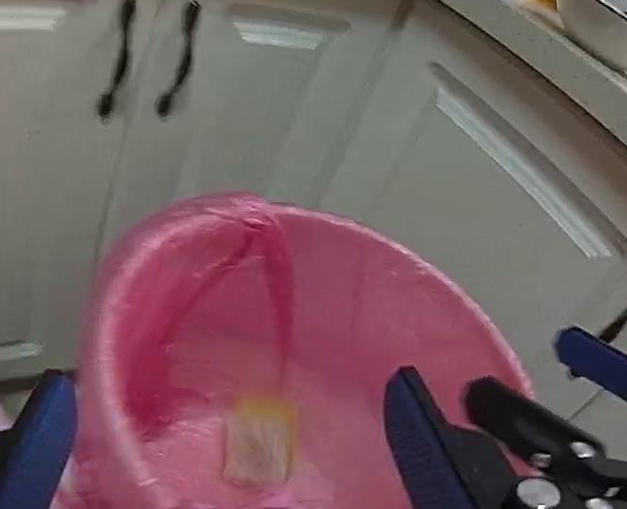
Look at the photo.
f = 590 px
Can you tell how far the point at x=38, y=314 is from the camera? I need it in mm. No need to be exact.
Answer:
707
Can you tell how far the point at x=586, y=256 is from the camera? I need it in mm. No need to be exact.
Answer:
520
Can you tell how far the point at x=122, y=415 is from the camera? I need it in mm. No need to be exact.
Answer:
211
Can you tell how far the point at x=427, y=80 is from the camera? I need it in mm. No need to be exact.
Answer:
647
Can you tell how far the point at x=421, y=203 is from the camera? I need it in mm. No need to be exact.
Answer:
685
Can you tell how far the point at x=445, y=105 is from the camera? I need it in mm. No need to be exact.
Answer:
634
